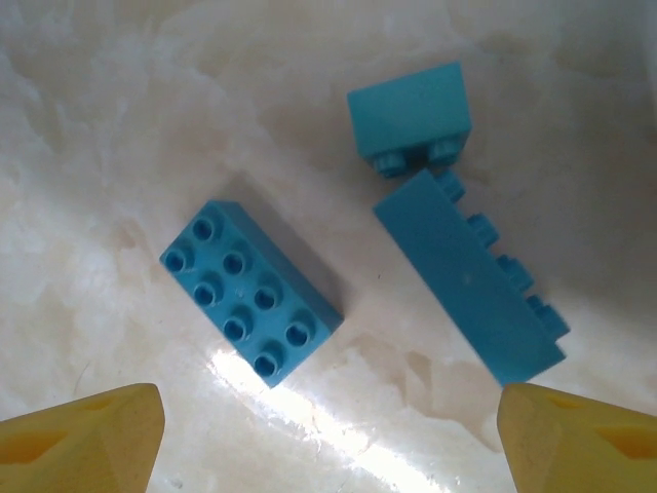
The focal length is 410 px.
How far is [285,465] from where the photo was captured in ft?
0.54

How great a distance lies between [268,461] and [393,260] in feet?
0.32

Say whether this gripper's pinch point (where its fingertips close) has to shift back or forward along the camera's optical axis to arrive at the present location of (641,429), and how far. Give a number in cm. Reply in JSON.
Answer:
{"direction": "back", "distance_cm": 2.4}

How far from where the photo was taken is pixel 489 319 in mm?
110

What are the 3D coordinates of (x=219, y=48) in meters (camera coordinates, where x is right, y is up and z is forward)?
(-0.043, 0.079, 0.157)

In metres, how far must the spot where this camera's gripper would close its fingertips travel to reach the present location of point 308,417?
0.07

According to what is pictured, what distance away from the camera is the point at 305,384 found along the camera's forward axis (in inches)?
6.25

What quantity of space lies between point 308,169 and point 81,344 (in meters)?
0.13

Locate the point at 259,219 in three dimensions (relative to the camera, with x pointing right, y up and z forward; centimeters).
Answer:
(-2.7, 1.2, 15.8)

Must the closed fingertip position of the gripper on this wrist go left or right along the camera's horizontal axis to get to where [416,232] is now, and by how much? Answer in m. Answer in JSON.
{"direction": "right", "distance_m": 0.024}

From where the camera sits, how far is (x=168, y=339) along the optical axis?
0.17 meters

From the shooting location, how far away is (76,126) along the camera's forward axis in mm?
177

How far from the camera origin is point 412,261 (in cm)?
11.4

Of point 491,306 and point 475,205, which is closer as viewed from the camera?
point 491,306

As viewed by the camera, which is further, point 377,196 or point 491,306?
point 377,196

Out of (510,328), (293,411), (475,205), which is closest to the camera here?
(510,328)

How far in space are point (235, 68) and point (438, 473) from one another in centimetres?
17.2

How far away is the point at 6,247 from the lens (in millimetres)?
192

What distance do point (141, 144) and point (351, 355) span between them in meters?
0.12

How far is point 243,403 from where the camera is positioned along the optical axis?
166 mm

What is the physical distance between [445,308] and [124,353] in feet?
0.47

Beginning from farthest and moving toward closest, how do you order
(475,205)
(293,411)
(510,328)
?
(293,411)
(475,205)
(510,328)

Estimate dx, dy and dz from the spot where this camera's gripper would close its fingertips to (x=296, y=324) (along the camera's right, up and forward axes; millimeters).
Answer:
(-11, 11, 40)

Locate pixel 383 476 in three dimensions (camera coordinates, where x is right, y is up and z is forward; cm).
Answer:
(2.1, -8.6, 15.4)

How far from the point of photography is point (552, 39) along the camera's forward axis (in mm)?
128

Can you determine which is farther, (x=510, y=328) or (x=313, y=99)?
(x=313, y=99)

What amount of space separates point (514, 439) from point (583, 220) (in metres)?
0.08
